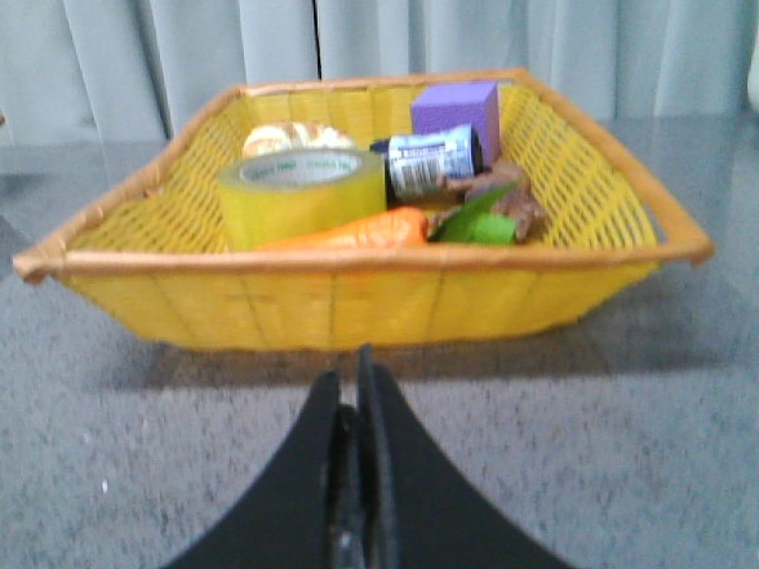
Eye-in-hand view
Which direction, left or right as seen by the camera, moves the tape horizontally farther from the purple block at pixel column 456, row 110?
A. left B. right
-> A
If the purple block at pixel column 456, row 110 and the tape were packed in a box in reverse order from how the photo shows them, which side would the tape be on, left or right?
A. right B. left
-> A
